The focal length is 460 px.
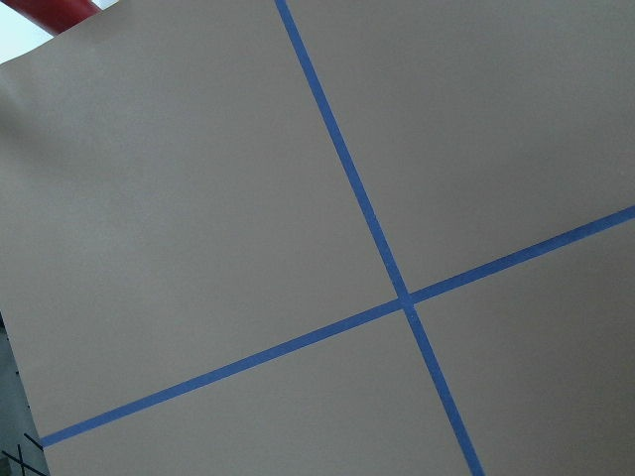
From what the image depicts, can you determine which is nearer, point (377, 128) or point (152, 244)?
point (377, 128)

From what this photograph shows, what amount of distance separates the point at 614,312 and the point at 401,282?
17.5cm

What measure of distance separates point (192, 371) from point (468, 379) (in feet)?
0.836

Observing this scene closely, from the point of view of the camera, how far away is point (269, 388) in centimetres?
43.0

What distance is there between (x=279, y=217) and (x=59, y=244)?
23.9cm

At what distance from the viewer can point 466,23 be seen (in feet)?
1.375

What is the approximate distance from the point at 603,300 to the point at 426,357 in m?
0.153

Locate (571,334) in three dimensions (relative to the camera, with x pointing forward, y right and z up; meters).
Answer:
(0.385, 0.211, -0.079)

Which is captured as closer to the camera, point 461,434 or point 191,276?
point 461,434

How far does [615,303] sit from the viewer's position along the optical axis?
0.380 m

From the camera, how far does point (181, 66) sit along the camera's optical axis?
0.470 m

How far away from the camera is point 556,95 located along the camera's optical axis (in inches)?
15.76

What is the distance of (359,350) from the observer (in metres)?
0.417

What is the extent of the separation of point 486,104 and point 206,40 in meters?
0.281

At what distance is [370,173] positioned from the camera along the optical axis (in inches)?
16.77

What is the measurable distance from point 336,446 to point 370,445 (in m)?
0.030

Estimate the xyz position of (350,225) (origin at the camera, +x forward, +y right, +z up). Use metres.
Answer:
(0.426, 0.030, 0.014)

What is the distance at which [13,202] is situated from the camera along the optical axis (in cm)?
49.6

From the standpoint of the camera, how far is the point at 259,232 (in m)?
0.442

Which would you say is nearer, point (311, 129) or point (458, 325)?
point (458, 325)

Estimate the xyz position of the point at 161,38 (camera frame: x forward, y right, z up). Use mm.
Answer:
(477, -162, 210)
